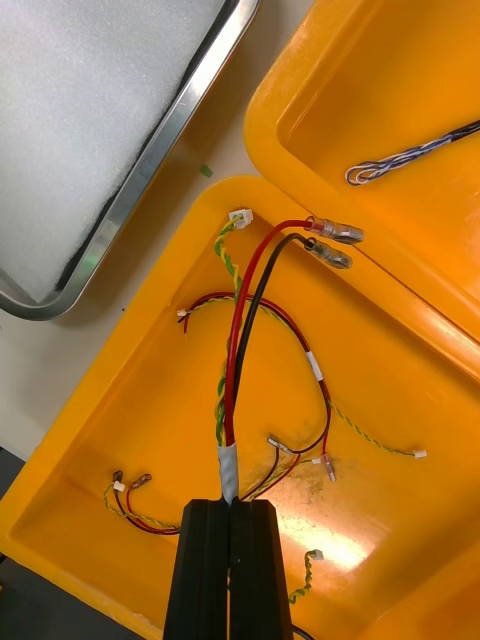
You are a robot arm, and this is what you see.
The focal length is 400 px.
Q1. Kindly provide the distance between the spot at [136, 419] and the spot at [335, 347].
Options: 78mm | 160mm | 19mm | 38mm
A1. 160mm

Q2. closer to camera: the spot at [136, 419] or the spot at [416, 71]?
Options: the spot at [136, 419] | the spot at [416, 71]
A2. the spot at [416, 71]

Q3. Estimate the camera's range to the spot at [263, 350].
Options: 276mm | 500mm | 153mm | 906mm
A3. 276mm

